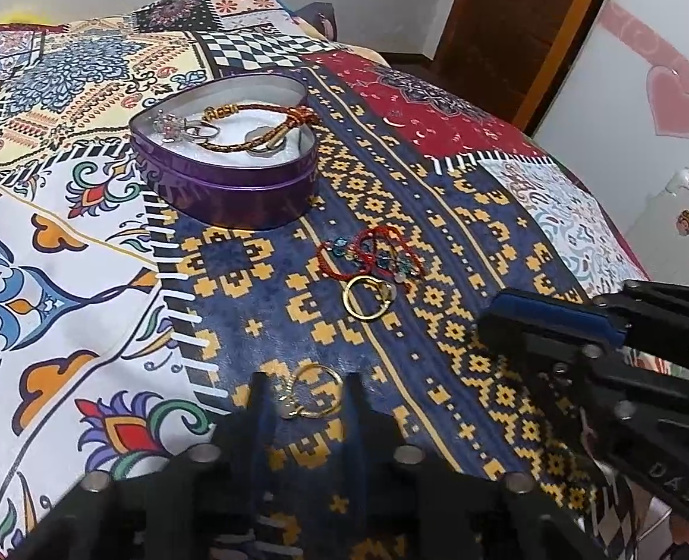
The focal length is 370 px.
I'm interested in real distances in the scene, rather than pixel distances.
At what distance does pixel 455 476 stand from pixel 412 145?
0.634 feet

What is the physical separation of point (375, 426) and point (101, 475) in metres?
0.07

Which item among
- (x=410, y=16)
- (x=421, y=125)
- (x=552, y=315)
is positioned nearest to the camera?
(x=552, y=315)

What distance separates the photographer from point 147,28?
46.7 centimetres

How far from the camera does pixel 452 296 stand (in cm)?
15.5

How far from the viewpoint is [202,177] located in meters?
0.14

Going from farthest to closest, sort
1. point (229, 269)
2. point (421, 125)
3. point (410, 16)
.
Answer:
point (410, 16) > point (421, 125) > point (229, 269)

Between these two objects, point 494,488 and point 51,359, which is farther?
point 51,359

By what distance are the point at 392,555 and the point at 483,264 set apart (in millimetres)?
130

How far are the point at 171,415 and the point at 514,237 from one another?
176mm

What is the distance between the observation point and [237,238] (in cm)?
15.6

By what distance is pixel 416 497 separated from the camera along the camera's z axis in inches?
2.47

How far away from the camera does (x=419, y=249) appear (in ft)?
0.54

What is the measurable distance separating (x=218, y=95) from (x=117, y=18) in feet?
2.02

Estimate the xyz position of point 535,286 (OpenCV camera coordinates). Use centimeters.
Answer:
(9.6, 0.2, 16.5)

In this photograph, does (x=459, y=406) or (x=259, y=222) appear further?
(x=259, y=222)

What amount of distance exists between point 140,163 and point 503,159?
0.742 feet

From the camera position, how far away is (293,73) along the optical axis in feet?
0.81

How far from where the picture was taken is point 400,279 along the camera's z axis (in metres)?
0.15

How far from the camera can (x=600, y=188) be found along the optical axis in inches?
33.30

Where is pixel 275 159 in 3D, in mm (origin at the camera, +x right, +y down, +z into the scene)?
(-28, -50, 144)

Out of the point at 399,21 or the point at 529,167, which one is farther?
the point at 399,21

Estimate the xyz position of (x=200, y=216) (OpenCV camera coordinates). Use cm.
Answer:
(-6.5, -3.0, 15.6)
